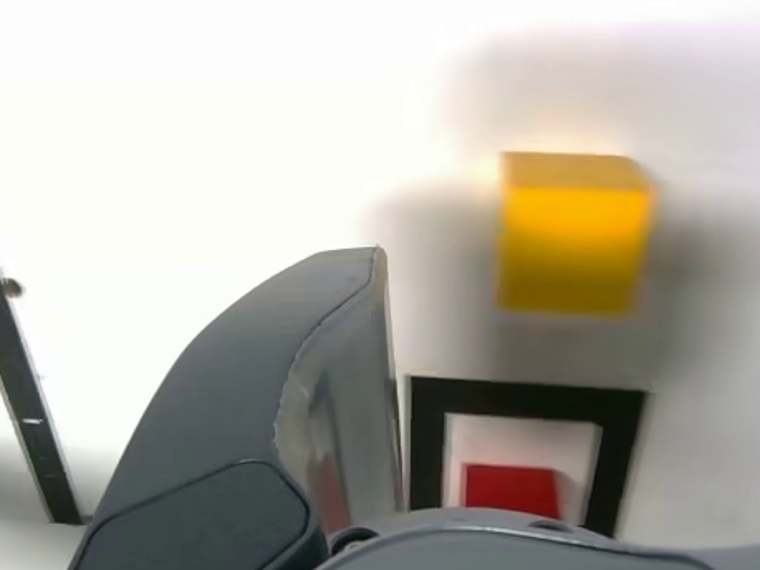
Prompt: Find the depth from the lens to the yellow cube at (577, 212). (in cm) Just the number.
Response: 18.5

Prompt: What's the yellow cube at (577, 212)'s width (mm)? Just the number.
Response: 41

